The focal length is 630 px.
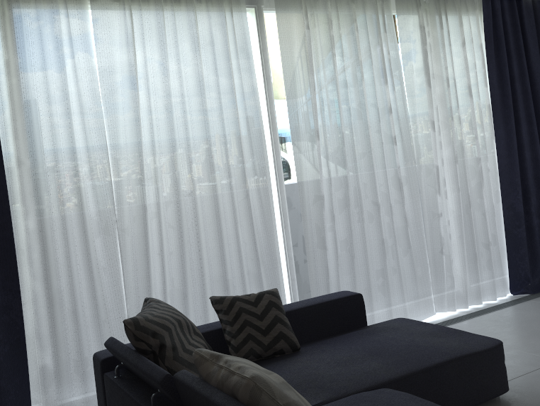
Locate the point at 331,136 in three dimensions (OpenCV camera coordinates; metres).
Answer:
(0.45, -0.49, 4.59)

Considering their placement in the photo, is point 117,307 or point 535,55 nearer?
point 117,307

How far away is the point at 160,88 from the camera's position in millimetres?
3966

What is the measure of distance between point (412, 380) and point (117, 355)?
1361 millimetres

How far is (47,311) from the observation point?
3605mm

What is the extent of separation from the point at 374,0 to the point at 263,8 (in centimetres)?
89

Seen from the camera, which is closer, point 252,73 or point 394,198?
point 252,73

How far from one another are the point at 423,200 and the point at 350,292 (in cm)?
138

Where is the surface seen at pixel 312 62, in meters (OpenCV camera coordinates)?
(0.30, -1.00, 4.41)

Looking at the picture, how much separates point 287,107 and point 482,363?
6.86 ft

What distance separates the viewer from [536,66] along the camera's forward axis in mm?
5596

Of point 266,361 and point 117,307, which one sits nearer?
point 266,361

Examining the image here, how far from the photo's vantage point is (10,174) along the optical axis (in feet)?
11.5

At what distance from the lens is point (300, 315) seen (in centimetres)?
369

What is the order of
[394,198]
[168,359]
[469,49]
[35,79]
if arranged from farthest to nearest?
1. [469,49]
2. [394,198]
3. [35,79]
4. [168,359]

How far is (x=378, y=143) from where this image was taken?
15.6 feet

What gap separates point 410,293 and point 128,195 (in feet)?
7.62

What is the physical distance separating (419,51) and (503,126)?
3.60ft

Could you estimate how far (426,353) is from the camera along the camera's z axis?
320 centimetres

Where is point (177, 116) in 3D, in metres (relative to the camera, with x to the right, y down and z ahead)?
(-0.60, -0.57, 4.05)

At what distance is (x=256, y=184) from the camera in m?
4.29

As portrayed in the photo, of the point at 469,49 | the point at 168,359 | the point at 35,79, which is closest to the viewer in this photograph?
the point at 168,359

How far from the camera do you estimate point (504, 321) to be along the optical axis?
4.71m
